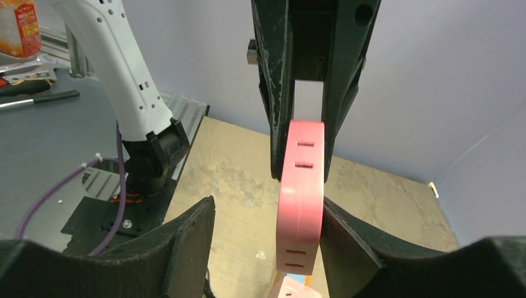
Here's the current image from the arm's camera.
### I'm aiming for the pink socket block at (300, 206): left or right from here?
From what I can see, right.

